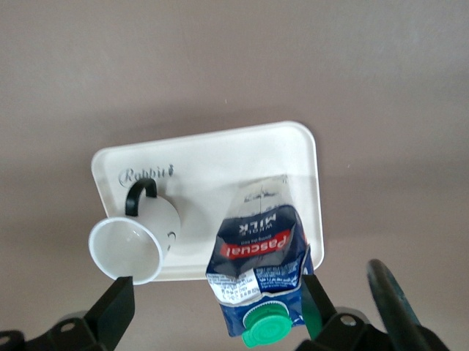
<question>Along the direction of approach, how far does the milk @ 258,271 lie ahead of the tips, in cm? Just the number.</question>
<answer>2.0</answer>
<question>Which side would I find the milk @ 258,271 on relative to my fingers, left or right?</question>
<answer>right</answer>
